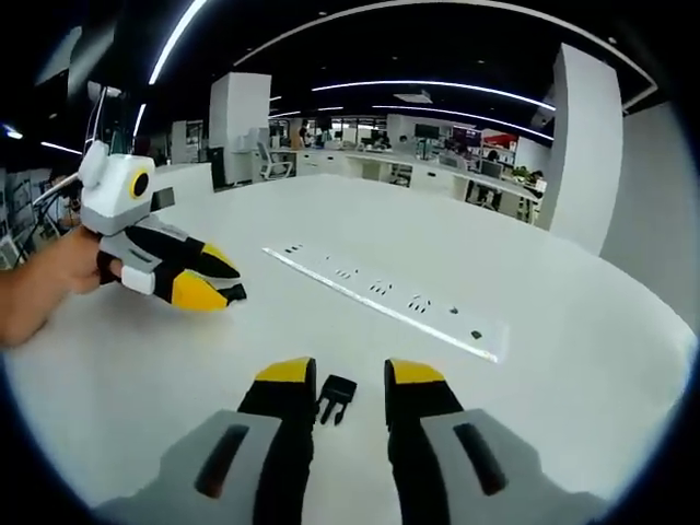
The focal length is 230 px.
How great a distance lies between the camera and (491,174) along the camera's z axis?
8.897 ft

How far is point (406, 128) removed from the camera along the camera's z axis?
4183mm

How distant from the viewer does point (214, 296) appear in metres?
0.166

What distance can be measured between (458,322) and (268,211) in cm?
39.1

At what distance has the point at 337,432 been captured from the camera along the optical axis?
10.1cm

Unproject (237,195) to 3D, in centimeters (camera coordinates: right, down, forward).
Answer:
(-30.8, -18.0, 56.6)

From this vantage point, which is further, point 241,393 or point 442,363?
point 442,363

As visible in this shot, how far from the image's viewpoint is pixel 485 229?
434 mm

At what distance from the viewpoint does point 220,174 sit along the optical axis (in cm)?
393.8

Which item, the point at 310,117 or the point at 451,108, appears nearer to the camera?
the point at 451,108

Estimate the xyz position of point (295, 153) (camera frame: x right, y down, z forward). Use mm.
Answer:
(-773, -1550, 3025)

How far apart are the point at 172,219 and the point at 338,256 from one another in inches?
16.00

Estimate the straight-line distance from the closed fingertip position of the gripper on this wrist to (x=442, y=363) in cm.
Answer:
6.4

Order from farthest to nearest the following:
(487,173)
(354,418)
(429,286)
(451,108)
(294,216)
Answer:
(451,108), (487,173), (294,216), (429,286), (354,418)

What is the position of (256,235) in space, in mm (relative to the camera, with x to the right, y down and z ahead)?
(-140, -37, 327)

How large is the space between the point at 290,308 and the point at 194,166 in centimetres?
204.7

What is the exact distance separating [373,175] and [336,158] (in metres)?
0.596

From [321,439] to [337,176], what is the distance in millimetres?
886

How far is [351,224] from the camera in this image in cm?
38.6

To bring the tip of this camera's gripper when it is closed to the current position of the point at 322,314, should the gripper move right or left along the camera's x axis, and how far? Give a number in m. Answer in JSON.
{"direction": "left", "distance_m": 0.034}

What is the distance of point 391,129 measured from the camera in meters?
4.234

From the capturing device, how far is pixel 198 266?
7.86 inches

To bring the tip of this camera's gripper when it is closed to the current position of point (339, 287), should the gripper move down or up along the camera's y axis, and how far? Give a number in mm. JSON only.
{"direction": "up", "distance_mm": 28}

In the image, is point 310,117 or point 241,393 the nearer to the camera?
point 241,393

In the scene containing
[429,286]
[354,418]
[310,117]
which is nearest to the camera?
[354,418]

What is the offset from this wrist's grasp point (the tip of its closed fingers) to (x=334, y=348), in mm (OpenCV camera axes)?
(-22, 9, 31)

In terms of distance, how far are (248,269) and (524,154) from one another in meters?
5.475
